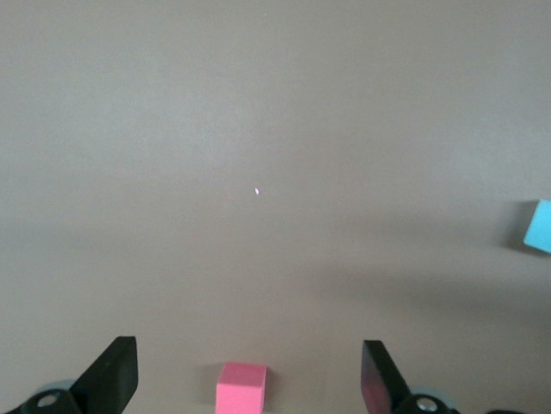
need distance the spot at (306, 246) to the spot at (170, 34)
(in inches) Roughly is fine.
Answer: I'd say 13 in.
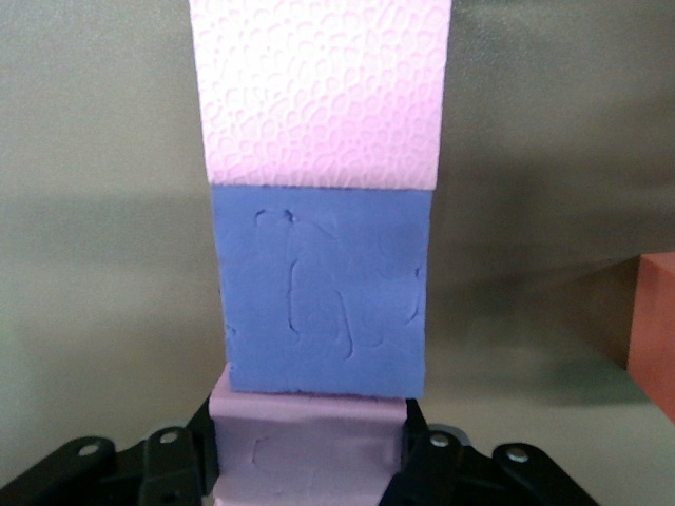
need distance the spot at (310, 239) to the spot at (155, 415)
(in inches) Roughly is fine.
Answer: I'd say 6 in.
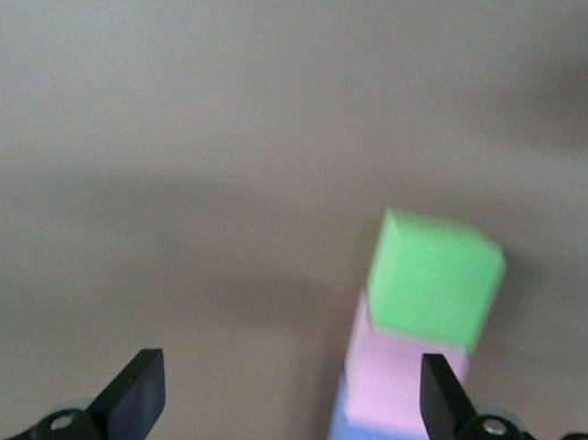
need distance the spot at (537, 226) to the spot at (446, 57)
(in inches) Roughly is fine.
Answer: I'd say 5 in.
